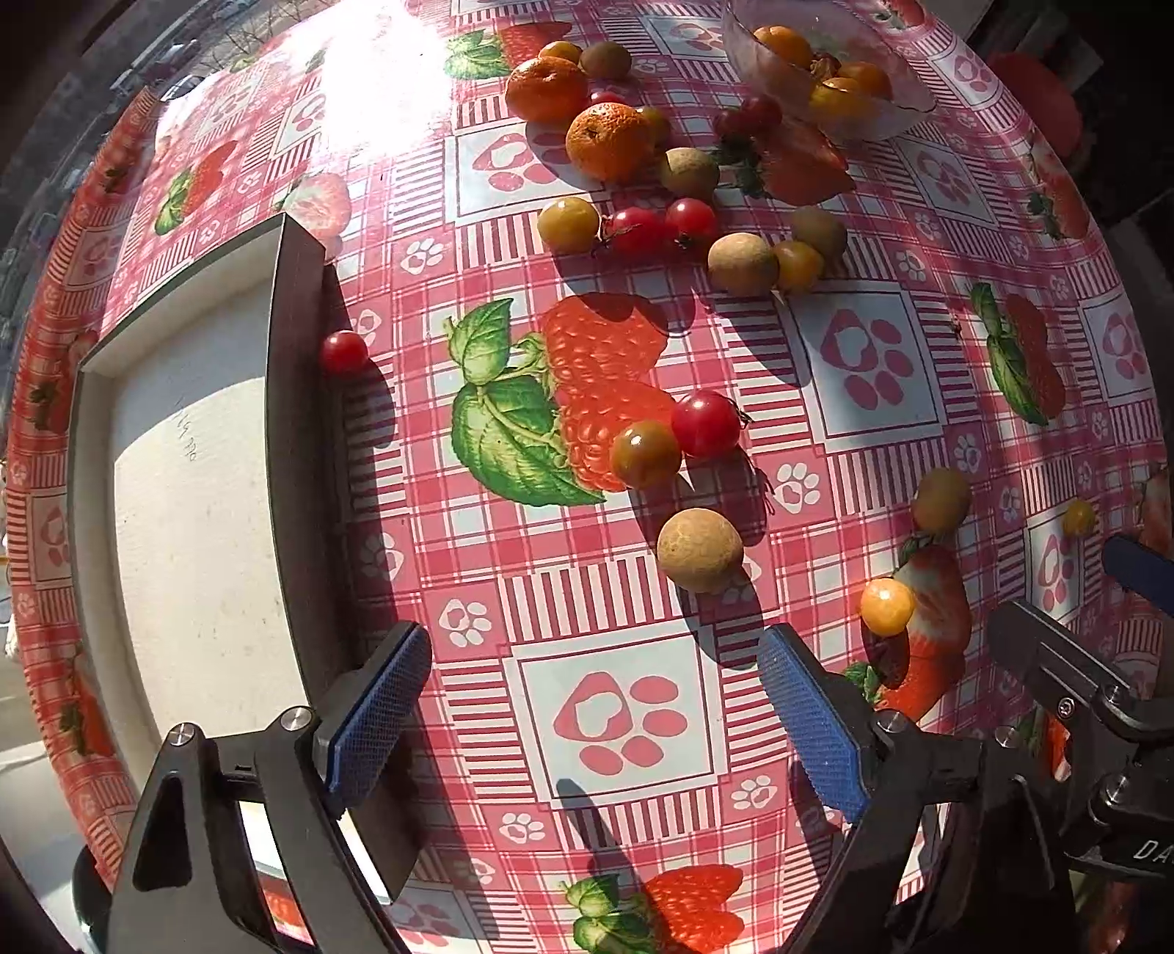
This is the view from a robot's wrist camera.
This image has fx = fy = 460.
Report the point-to-point distance between the red tomato at pixel (344, 349) and the round tan fruit at pixel (698, 544). [centimeters] A rough figure will do. 14 cm.
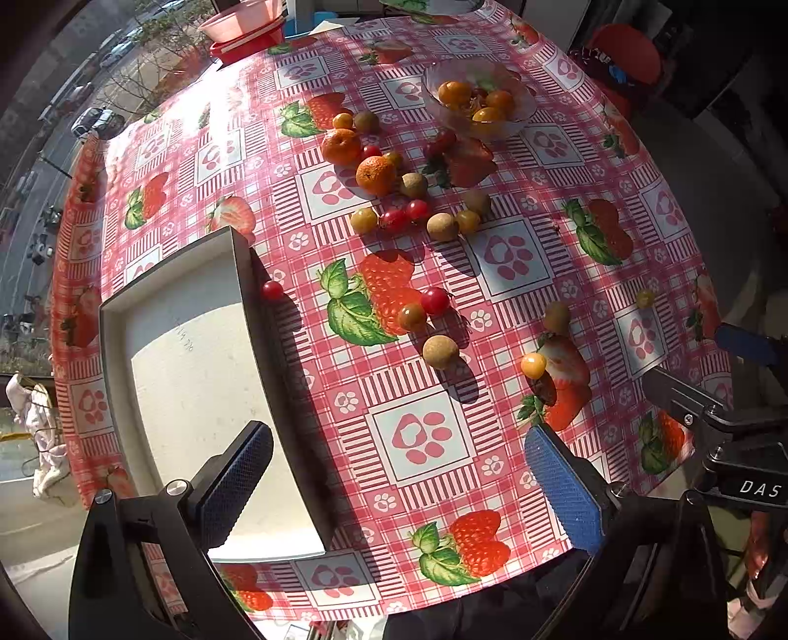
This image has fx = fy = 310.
Report the point-to-point distance between the round tan fruit at pixel (439, 352) and the white tray at pixel (190, 368). [centimeters] A rough figure will do. 22 cm.
